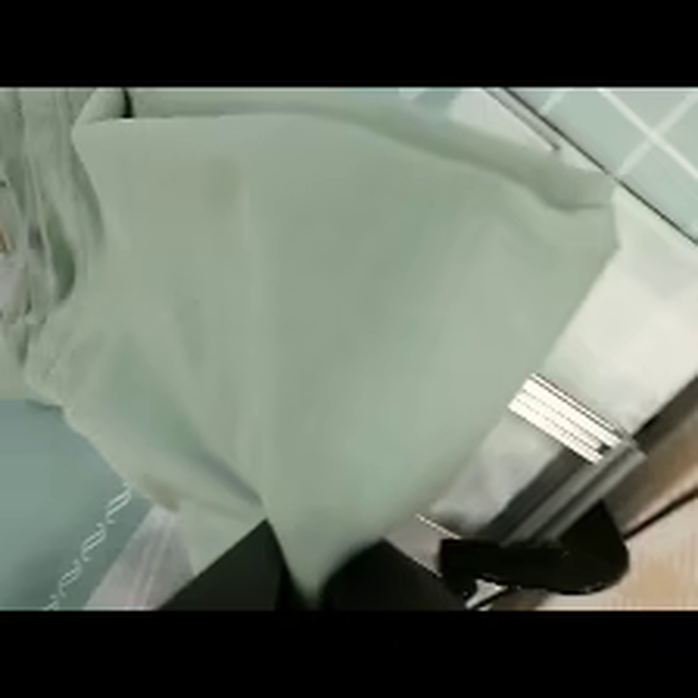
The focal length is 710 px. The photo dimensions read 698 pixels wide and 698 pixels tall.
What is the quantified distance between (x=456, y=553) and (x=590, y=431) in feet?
0.362

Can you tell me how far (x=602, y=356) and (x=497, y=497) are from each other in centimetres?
11.2

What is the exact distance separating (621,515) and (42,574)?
14.89 inches

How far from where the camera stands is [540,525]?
17.15 inches

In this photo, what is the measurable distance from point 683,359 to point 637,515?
9.8cm

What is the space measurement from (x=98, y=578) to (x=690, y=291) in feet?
1.327

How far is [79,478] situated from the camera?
458mm

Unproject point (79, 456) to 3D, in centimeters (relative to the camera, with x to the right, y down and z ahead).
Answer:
(-14.1, 4.3, 44.9)

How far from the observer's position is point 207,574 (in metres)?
0.145

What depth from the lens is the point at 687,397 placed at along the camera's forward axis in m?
0.391

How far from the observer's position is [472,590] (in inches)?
17.31

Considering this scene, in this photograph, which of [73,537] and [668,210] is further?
[73,537]

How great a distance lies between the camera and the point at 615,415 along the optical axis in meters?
0.405

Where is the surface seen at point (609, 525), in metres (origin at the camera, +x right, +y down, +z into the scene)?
(0.179, 0.080, 0.419)

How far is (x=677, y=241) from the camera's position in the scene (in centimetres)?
35.5

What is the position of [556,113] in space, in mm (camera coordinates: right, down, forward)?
(118, -128, 335)

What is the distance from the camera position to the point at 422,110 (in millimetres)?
330

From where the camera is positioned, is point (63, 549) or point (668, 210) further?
point (63, 549)

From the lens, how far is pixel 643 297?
372 millimetres
